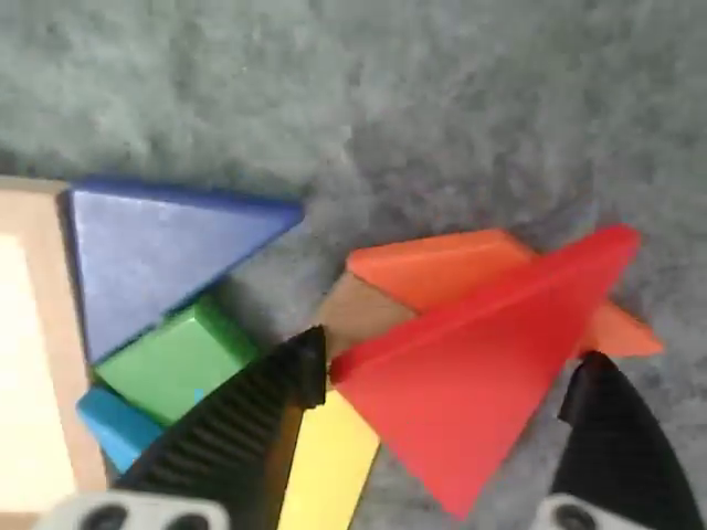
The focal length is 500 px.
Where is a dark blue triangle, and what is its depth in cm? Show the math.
Pixel: (155, 248)
Opposite edges: (122, 181), (199, 290)
Apparent size = sqrt((199 - 122)**2 + (290 - 181)**2) = 133 px
Actual size ~ 2.9 cm
Distance = focal length * actual size / apparent size = 500 * 2.9 / 133 = 10.9 cm
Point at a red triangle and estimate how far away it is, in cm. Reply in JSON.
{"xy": [486, 364], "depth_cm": 11.2}
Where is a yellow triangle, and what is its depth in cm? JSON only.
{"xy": [327, 463], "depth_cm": 14.0}
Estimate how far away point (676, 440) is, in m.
0.137
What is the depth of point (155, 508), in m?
0.072
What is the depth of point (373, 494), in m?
0.151
